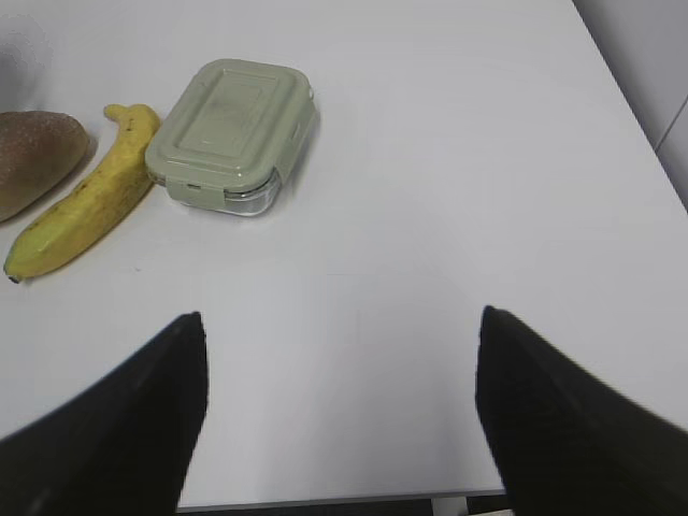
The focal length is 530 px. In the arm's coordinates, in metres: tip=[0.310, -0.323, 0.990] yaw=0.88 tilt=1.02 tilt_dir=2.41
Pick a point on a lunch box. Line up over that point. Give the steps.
Lunch box: at (231, 134)
Spot straight below the gripper: (314, 498)
Gap right in the image ~ -0.068 m
Gap up in the image ~ 0.245 m
Image right, in the arm's axes = (cos(yaw), sin(yaw)) = (cos(0.88), sin(0.88)) = (0.637, 0.771)
Image up, in the arm's axes = (-sin(yaw), cos(yaw)) = (-0.771, 0.637)
Move = gap right * image right + gap up * image up = -0.068 * (0.637, 0.771) + 0.245 * (-0.771, 0.637) = (-0.232, 0.104) m
Target = tip + move = (0.310, -0.323) + (-0.232, 0.104) = (0.078, -0.219) m
Length of the move = sqrt((-0.232)**2 + 0.104**2) = 0.254 m
Lined up before the move (within 0.02 m)? 0.254 >= 0.02, so no
